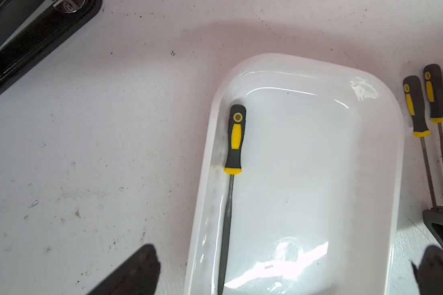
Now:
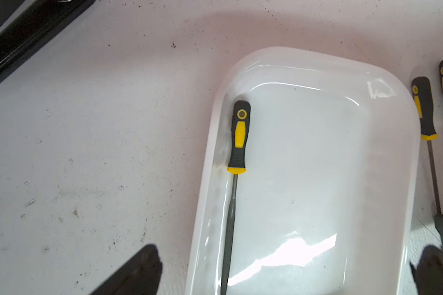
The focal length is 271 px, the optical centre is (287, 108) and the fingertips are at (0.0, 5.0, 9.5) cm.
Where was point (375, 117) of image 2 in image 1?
[364, 119]
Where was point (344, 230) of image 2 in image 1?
[336, 228]
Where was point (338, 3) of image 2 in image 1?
[328, 13]
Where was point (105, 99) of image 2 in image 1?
[107, 104]
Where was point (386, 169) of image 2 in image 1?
[374, 168]
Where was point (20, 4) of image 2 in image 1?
[29, 15]
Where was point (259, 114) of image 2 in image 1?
[254, 117]
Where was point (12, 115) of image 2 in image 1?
[17, 119]
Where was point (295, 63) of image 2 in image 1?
[287, 69]
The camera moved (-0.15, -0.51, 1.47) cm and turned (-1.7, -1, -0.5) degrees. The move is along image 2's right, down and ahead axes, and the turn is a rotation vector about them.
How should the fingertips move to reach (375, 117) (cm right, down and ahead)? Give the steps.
In image 1: (364, 119)
Lens distortion: small
With the camera's turn undone = (364, 119) rotated by (1.7, 1, 0.5) degrees = (369, 112)
Shift in x = 369 − 375 = -6 px, too small to triangulate
Estimated depth ≈ 26.9 cm
Right of the camera = (x − centre x) × depth ÷ focal length = (375 − 287) × 26.9 ÷ 271 = 8.7 cm
Down from the camera = (y − centre y) × depth ÷ focal length = (117 − 108) × 26.9 ÷ 271 = 0.9 cm
From the fingertips = (right, down, depth) − fingertips = (8.7, 0.9, 26.9) − (0.0, 5.0, 9.5) = (8.7, -4.1, 17.4) cm
Is that point where the fingertips would close? no
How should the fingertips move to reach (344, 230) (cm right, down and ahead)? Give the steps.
In image 1: (336, 228)
Lens distortion: small
With the camera's turn undone = (336, 228) rotated by (1.7, 1, 0.5) degrees = (339, 219)
Shift in y = 219 − 230 = -11 px
Pixels from centre = 219 − 108 = 111 px
Depth = (focal length × move down − pixels from centre × move ahead) ÷ shift = (271 × (-0.51) − 111 × 1.47) ÷ (-11) = (-138.21 − 163.17) ÷ (-11) = -301.38 ÷ (-11) = 27.4 cm
Right of the camera ≈ 5.8 cm
Down from the camera ≈ 11.6 cm
From the fingertips = (right, down, depth) − fingertips = (5.8, 11.6, 27.4) − (0.0, 5.0, 9.5) = (5.8, 6.6, 17.9) cm
Is that point where the fingertips would close? no
